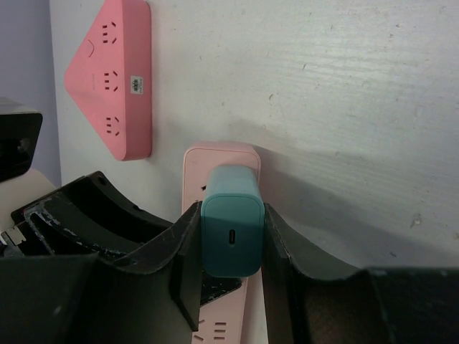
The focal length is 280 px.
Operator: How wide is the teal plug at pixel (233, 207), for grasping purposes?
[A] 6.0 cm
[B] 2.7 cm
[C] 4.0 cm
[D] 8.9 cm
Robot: [B] 2.7 cm
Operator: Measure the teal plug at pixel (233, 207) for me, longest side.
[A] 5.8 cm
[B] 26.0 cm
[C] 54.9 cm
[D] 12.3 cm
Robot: [A] 5.8 cm
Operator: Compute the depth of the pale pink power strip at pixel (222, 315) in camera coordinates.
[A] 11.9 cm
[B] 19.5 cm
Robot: [B] 19.5 cm
